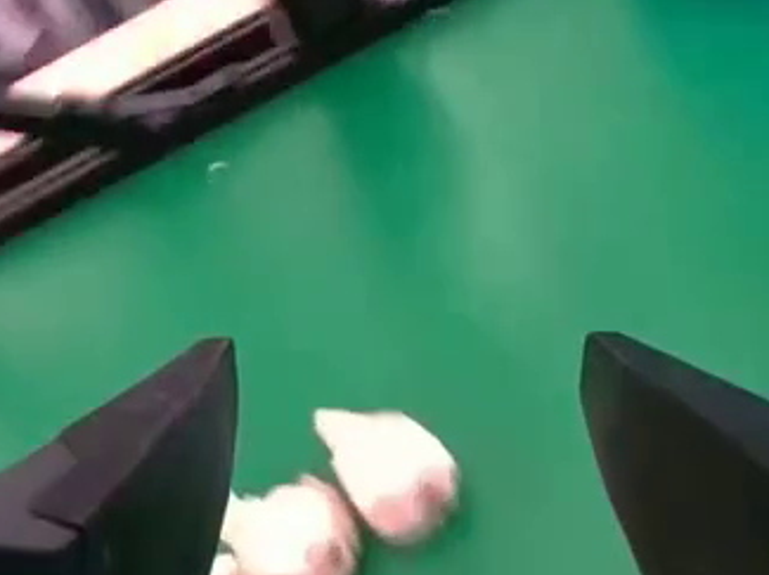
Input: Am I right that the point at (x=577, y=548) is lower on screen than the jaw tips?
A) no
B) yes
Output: B
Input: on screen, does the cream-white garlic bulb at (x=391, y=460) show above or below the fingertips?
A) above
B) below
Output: B
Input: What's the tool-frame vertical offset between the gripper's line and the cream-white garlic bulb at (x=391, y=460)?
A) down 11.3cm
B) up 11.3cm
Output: A
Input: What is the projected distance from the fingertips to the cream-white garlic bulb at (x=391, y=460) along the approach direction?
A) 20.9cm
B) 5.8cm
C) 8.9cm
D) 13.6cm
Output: D
